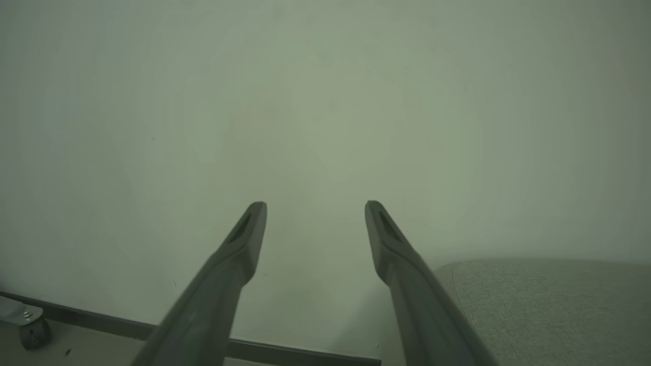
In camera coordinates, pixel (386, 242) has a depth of 0.09 m.
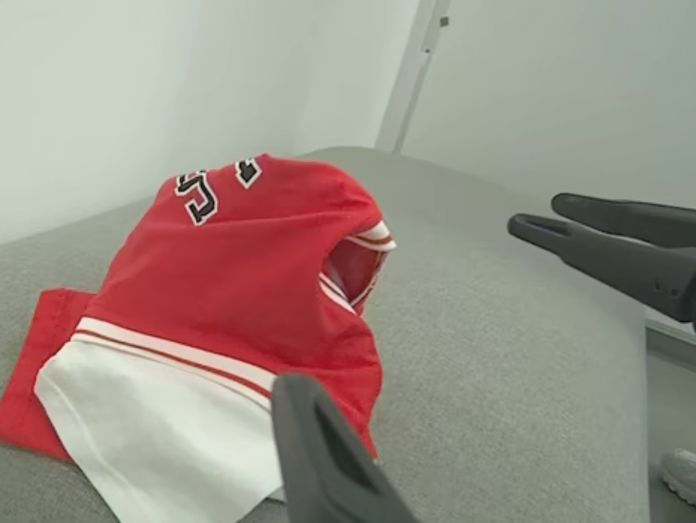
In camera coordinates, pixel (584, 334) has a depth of 0.71 m.
